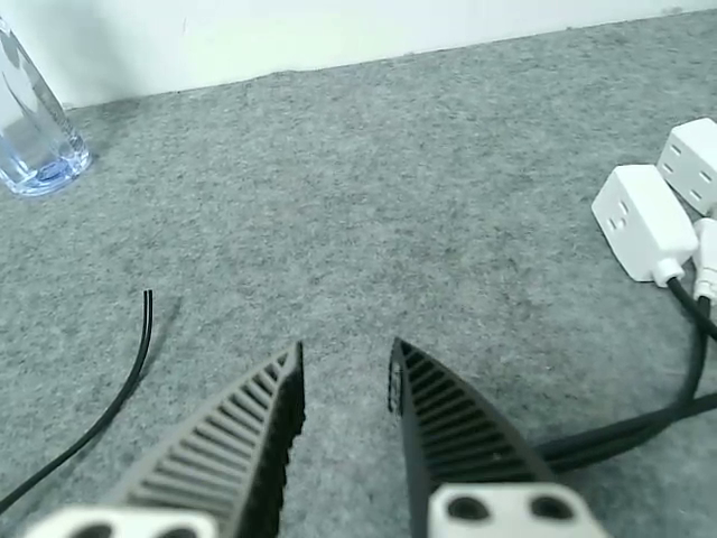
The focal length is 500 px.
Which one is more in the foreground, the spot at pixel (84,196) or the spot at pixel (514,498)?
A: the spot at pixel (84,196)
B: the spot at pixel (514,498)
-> B
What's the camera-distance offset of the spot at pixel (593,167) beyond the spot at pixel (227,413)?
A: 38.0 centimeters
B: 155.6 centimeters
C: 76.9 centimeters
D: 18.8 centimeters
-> D
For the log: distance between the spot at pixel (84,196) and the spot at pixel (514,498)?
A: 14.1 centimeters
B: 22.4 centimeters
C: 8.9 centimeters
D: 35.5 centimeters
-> D
